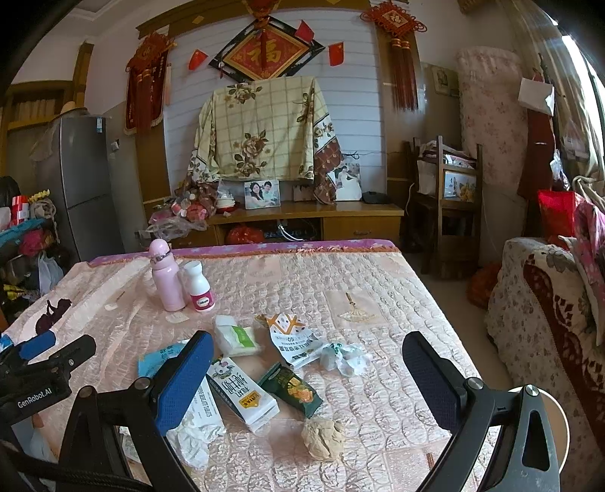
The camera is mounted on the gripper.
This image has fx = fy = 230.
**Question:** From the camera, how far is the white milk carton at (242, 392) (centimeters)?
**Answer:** around 25.6 centimeters

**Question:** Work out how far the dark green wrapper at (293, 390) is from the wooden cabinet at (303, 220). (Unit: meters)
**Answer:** around 1.376 meters

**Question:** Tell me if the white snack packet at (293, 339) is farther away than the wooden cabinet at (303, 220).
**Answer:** no

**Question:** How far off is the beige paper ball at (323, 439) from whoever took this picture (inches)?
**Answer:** around 7.8 inches

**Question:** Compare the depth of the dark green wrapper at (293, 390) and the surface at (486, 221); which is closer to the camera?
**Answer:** the dark green wrapper at (293, 390)

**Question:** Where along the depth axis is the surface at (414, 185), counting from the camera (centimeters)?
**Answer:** around 150.3 centimeters

